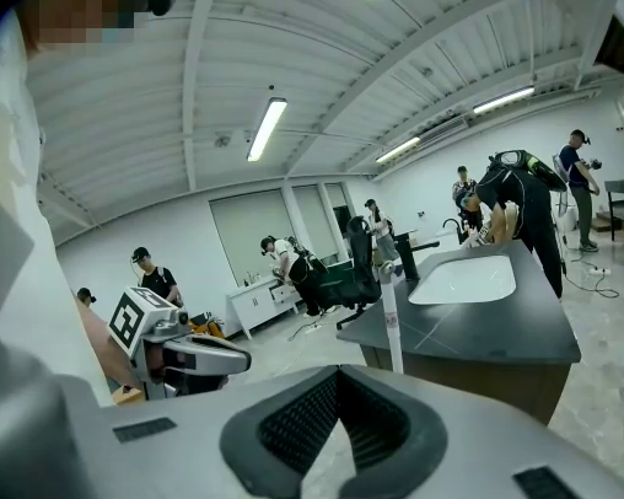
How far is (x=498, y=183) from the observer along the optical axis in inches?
41.38

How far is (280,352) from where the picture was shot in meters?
2.01

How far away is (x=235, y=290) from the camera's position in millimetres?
2934

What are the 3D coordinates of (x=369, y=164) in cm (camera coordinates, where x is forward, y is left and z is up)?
(479.3, -150.3, 238.8)

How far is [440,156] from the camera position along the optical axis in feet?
12.31

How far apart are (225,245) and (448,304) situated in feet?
11.63

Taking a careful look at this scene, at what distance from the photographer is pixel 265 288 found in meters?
3.02

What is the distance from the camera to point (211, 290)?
3.03m

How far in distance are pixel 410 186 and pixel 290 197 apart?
323.6 centimetres

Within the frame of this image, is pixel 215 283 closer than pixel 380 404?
No

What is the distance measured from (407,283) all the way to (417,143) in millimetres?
4720

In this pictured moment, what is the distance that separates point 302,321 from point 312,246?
6.246ft

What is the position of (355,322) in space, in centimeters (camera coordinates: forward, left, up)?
(46.9, -11.6, -19.9)

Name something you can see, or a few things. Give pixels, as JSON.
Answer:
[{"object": "person", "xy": [521, 215]}]

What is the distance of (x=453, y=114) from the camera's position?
2.83m

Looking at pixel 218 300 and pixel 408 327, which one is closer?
pixel 408 327

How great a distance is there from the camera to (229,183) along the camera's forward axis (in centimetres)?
327.3

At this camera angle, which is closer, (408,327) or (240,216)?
(408,327)
